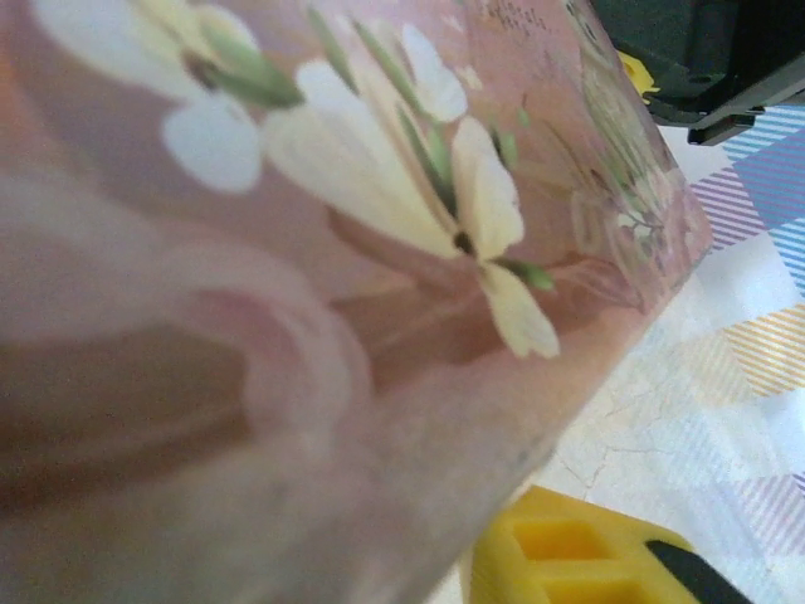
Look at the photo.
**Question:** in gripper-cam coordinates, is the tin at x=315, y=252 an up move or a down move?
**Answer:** Up

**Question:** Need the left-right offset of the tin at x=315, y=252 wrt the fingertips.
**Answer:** 9 mm to the left

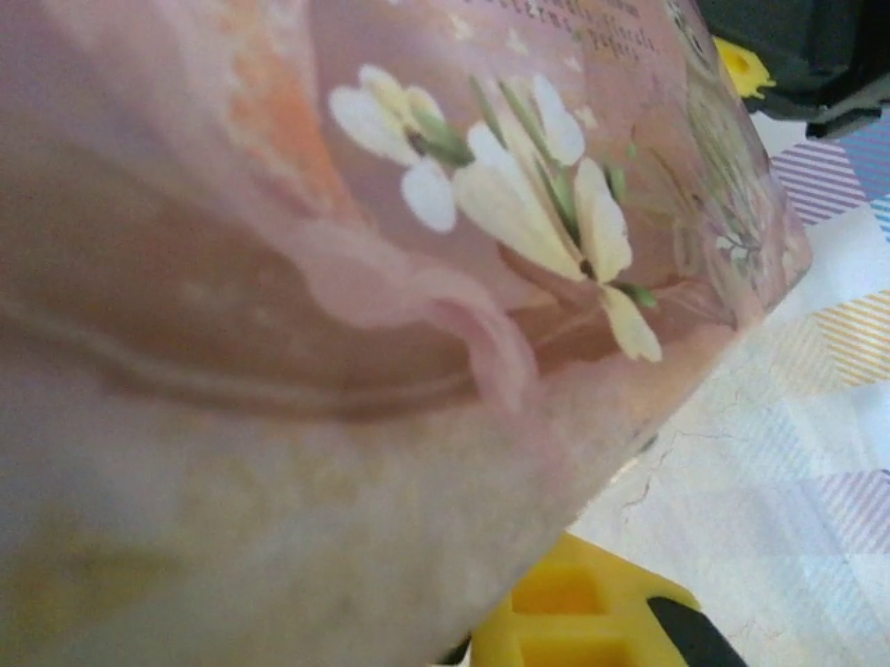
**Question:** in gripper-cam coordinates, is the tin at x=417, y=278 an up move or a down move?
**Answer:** Up

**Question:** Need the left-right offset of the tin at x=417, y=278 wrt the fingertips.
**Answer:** 3 mm to the left

